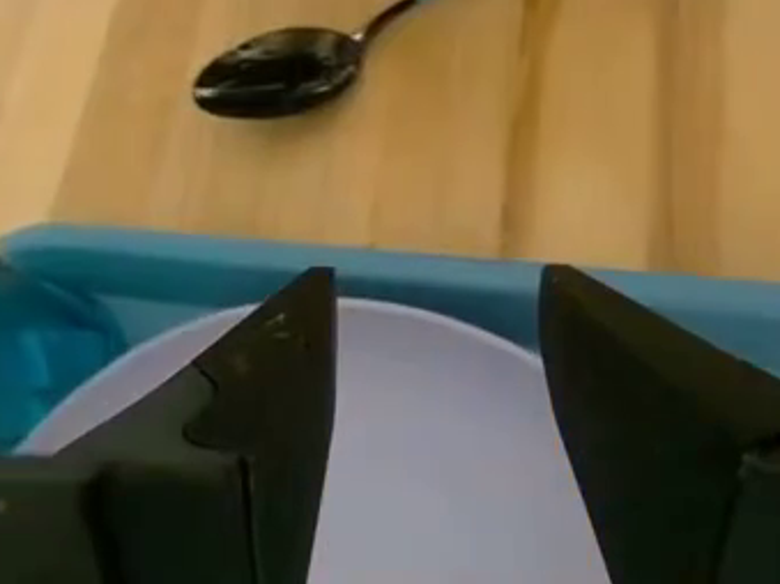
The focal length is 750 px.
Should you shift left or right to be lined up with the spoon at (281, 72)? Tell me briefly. Left.
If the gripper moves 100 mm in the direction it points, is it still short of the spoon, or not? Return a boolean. True
